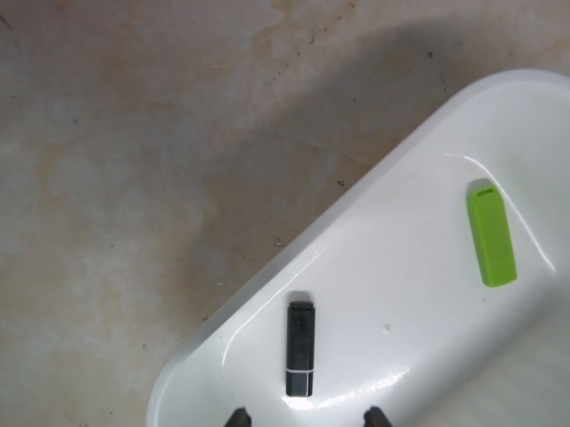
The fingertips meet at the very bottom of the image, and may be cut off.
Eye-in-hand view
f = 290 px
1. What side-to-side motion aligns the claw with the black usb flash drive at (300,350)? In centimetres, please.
1.1 cm left
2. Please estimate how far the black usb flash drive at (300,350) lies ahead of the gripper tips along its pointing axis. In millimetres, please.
73 mm
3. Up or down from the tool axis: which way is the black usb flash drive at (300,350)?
down
